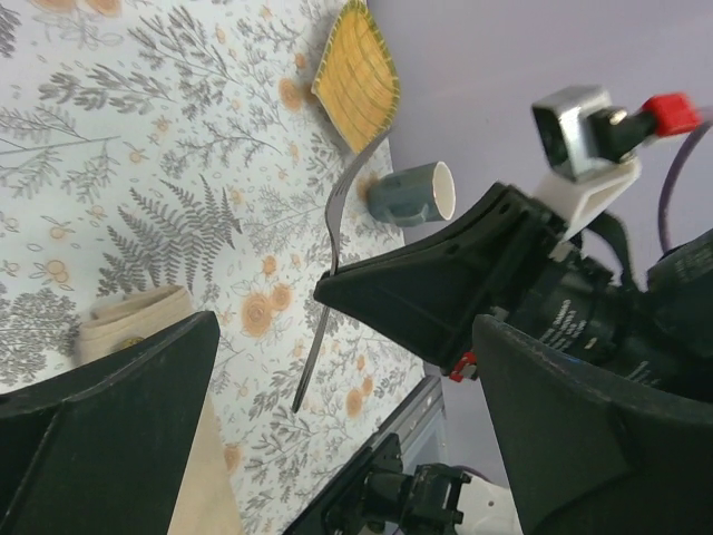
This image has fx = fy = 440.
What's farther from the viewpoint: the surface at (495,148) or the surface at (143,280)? The surface at (495,148)
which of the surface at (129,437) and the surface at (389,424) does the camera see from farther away The surface at (389,424)
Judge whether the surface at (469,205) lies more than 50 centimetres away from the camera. Yes
